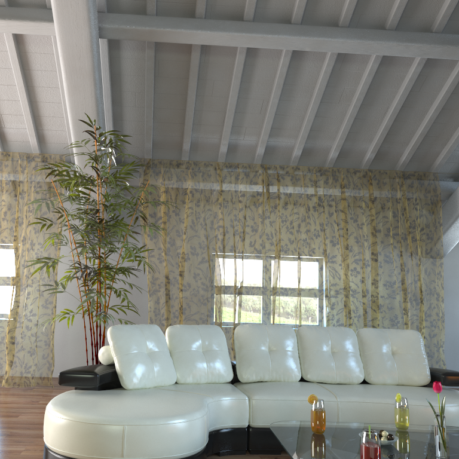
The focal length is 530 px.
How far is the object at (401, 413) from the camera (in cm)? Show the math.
Edge pixels: (400, 393), (400, 429)
Actual size ≈ 19.2 cm
Size in the image = 429 - 393 = 36 px
Distance from the camera = focal length · actual size / size in the image = 530 · 19.2 / 36 = 282.7 cm
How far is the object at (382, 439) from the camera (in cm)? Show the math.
Edge pixels: (359, 434), (398, 441)
Actual size ≈ 19.4 cm
Size in the image = √((398 - 359)² + (441 - 434)²) = 40 px
Distance from the camera = focal length · actual size / size in the image = 530 · 19.4 / 40 = 257.1 cm
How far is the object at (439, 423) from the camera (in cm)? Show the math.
Edge pixels: (435, 380), (437, 456)
Actual size ≈ 33.9 cm
Size in the image = √((437 - 435)² + (456 - 380)²) = 76 px
Distance from the camera = focal length · actual size / size in the image = 530 · 33.9 / 76 = 236.4 cm
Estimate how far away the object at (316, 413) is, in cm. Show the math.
Edge pixels: (315, 394), (319, 434)
Actual size ≈ 20.2 cm
Size in the image = √((319 - 315)² + (434 - 394)²) = 40 px
Distance from the camera = focal length · actual size / size in the image = 530 · 20.2 / 40 = 267.6 cm
